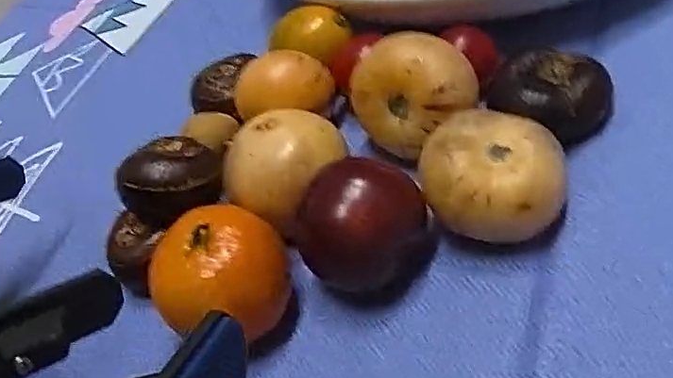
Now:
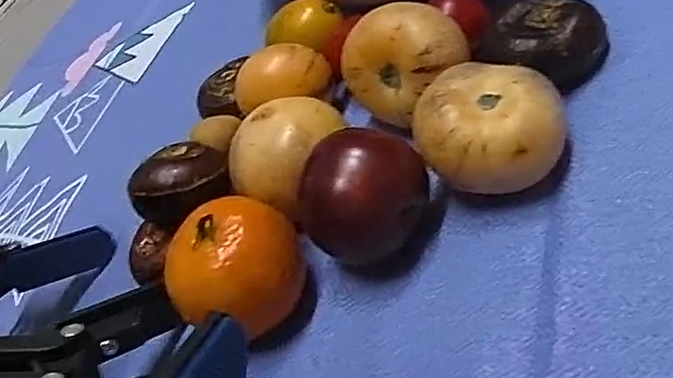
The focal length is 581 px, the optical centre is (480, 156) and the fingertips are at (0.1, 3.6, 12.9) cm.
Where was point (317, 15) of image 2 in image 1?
[327, 27]
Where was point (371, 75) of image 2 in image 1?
[380, 103]
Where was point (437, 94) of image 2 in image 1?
[449, 138]
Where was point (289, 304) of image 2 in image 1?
[272, 320]
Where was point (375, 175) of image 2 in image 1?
[378, 209]
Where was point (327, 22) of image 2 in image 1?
[336, 35]
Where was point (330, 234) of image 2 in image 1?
[324, 258]
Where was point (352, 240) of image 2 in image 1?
[345, 268]
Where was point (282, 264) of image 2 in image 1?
[272, 280]
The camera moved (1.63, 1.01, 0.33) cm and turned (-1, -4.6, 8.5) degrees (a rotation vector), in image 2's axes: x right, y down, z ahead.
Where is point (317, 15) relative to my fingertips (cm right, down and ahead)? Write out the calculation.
Same point in image 1: (327, 27)
Lens distortion: small
With the camera's turn undone = (327, 27) rotated by (1, 4.6, -8.5) degrees = (358, 39)
Disparity in x = 358 - 317 = 41 px
Pixels from centre = 358 - 480 = -122 px
Depth = (focal length · move right - pixels from centre · move ahead) / disparity = (581 · 1.63 - (-122) · 0.33) / 41 = (947.03 - (-40.26)) / 41 = 987.29 / 41 = 24.1 cm
Right of the camera ≈ -7.1 cm
Down from the camera ≈ -6.1 cm
From the fingertips = (right, down, depth) - fingertips = (-7.1, -6.1, 24.1) - (0.1, 3.6, 12.9) = (-7.2, -9.7, 11.2) cm
Between the fingers? no
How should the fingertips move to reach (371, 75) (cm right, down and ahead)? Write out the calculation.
Same point in image 1: (380, 103)
Lens distortion: small
With the camera's turn undone = (380, 103) rotated by (1, 4.6, -8.5) degrees = (420, 105)
Disparity in x = 420 - 371 = 49 px
Pixels from centre = 420 - 480 = -60 px
Depth = (focal length · move right - pixels from centre · move ahead) / disparity = (581 · 1.63 - (-60) · 0.33) / 49 = (947.03 - (-19.8)) / 49 = 966.83 / 49 = 19.7 cm
Right of the camera = (x - centre x) · depth / focal length = (371 - 480) · 19.7 / 581 = -3.7 cm
Down from the camera = (y - centre y) · depth / focal length = (75 - 156) · 19.7 / 581 = -2.7 cm
From the fingertips = (right, down, depth) - fingertips = (-3.7, -2.7, 19.7) - (0.1, 3.6, 12.9) = (-3.8, -6.3, 6.8) cm
Between the fingers? no
